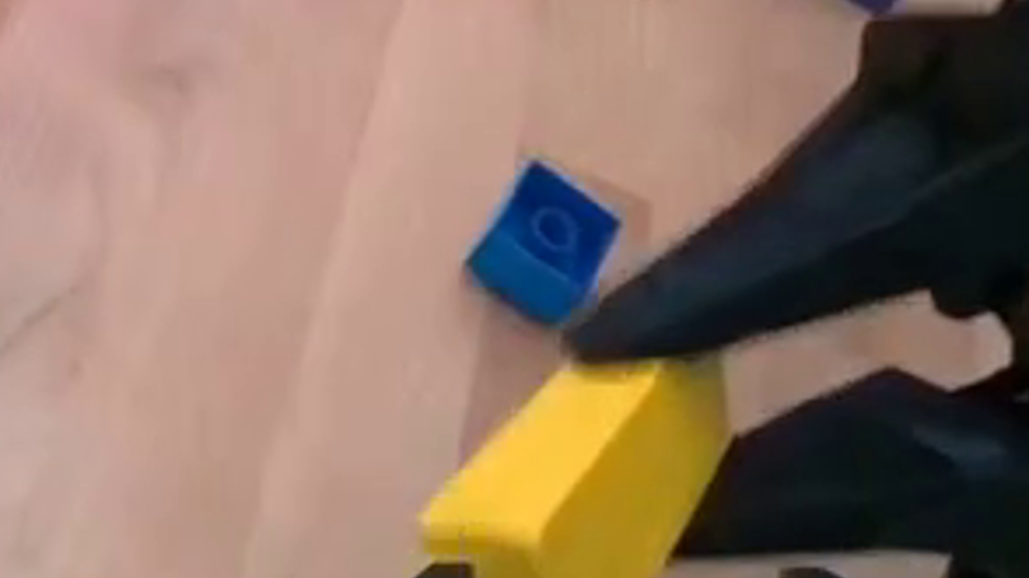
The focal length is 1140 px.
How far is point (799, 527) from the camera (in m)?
0.163
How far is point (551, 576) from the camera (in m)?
0.115
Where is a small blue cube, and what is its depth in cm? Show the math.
Location: (540, 253)
Opposite edges: (512, 303), (582, 189)
Apparent span = √((582 - 512)² + (303 - 189)²) = 134 px
Real span ≈ 3.8 cm
Distance from the camera = focal length × real span / apparent span = 1140 × 3.8 / 134 = 32.3 cm
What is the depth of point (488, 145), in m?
0.343
